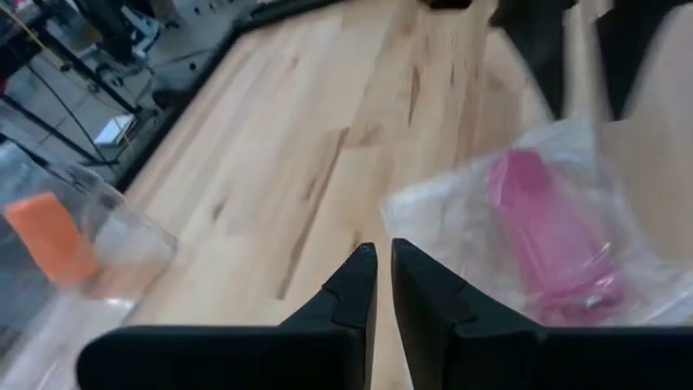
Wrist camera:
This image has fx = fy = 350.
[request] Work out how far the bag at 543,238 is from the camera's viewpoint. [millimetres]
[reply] About 239 mm.
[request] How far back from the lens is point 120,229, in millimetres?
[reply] I'd say 470 mm.
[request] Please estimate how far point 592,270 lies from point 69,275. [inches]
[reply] approx 20 in
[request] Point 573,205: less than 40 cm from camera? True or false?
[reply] true
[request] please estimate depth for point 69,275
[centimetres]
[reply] I'd estimate 40 cm.
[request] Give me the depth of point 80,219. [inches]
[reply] Approximately 17 in.
